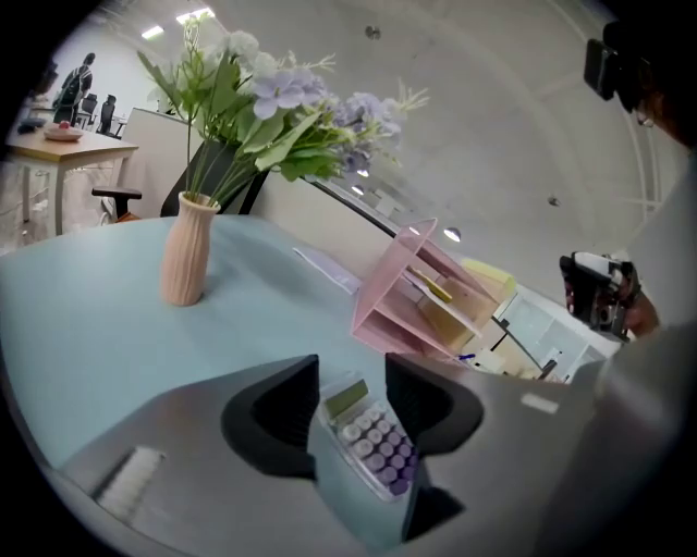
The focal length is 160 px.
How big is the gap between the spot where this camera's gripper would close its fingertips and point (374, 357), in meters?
0.230

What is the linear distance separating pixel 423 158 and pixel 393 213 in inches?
103.77

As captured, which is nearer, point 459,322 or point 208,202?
point 208,202

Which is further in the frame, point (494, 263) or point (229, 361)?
point (494, 263)

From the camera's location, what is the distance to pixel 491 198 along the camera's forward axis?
2.919m

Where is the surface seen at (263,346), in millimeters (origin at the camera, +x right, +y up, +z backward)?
(-115, -91, -190)

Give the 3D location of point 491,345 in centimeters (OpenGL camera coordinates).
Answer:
(104.8, -51.3, -95.0)

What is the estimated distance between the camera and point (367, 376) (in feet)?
0.824

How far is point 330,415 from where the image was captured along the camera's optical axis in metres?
0.145

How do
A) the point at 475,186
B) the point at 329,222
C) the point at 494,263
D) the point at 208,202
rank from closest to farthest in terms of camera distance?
the point at 208,202 < the point at 329,222 < the point at 475,186 < the point at 494,263

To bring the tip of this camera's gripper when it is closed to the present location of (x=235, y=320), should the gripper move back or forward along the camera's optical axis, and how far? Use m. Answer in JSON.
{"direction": "forward", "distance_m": 0.083}

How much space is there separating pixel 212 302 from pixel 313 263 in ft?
1.213

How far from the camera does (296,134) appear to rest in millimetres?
87

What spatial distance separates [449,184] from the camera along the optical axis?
3.618 m

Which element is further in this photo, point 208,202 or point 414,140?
point 414,140

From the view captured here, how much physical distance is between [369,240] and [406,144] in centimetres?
415.5

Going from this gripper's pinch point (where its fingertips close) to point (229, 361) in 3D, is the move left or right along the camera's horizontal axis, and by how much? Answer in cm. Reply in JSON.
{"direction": "left", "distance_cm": 14.2}

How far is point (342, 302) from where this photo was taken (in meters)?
0.436

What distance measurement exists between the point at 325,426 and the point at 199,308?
0.684 feet

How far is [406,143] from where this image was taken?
124.99 inches

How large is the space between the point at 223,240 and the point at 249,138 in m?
0.308

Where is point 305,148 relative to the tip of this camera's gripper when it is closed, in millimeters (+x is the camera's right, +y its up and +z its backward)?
(-45, 158, -1)

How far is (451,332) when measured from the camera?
15.90 inches

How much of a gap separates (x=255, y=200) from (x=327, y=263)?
1.450 ft

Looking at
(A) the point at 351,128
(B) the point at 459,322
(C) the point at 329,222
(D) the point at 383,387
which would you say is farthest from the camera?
(C) the point at 329,222

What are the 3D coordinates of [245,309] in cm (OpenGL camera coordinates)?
(-15.9, -4.9, -21.9)

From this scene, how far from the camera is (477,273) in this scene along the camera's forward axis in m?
0.440
